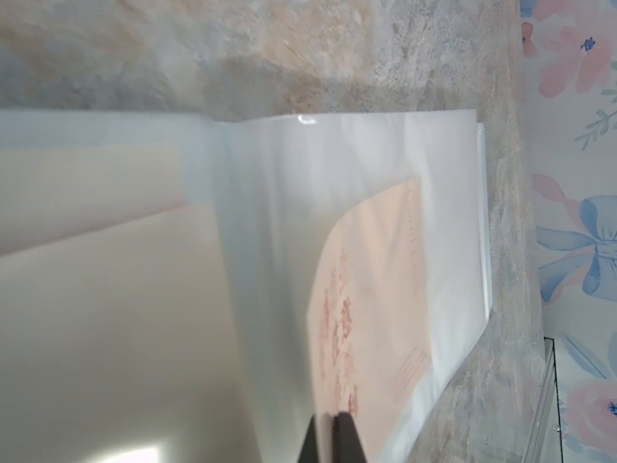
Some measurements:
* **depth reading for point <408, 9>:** 0.195 meters
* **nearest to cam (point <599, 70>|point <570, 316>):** Point <599, 70>
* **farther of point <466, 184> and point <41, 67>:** Point <466, 184>
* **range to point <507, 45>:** 0.339 meters
